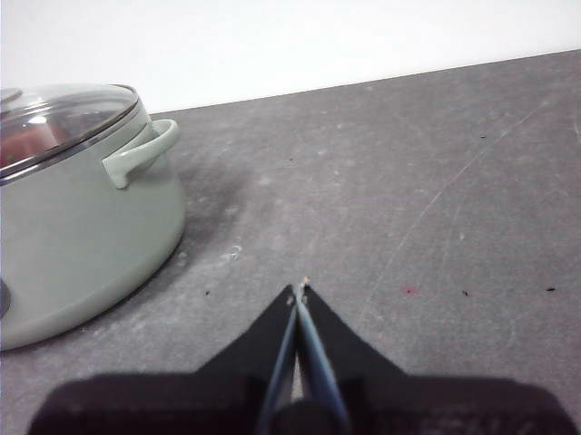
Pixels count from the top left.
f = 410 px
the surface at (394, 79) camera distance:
71 centimetres
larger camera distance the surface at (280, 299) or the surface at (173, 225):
The surface at (173, 225)
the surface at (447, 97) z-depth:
59 centimetres
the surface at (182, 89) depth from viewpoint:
81 centimetres
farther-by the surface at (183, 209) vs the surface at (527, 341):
15 centimetres
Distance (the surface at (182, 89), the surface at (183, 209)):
50 centimetres
